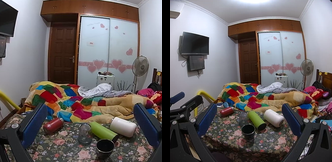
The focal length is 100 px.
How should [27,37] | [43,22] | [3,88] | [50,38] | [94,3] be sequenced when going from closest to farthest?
[3,88], [27,37], [94,3], [43,22], [50,38]

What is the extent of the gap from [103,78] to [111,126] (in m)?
1.61

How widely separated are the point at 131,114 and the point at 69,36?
2.60m

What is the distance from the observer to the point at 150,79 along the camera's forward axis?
5.651 ft

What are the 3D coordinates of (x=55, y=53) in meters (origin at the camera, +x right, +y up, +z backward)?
(-0.760, 0.786, -2.865)

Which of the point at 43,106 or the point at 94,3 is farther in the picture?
the point at 94,3

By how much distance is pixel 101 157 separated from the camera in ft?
1.05

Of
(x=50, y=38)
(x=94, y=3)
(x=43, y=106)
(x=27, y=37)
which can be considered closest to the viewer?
(x=43, y=106)

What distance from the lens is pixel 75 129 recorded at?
534 millimetres

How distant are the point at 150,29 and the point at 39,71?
2.82 meters

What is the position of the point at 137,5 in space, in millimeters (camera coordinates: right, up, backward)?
(1423, 1943, -1843)

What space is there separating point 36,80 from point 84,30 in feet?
5.47

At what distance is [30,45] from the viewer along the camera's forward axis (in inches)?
76.73

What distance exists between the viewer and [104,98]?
3.388ft

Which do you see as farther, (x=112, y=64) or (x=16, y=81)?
(x=112, y=64)

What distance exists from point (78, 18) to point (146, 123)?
247.1 centimetres

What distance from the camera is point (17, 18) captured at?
1.24 meters

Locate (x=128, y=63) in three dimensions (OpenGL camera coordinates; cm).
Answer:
(113.1, 40.9, -225.1)

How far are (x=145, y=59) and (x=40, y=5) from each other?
8.906ft

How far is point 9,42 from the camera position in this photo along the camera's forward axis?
121.6 cm

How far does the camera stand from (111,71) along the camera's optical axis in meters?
2.32

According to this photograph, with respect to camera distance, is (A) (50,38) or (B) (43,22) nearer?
(B) (43,22)

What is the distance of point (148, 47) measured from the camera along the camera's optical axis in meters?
1.73
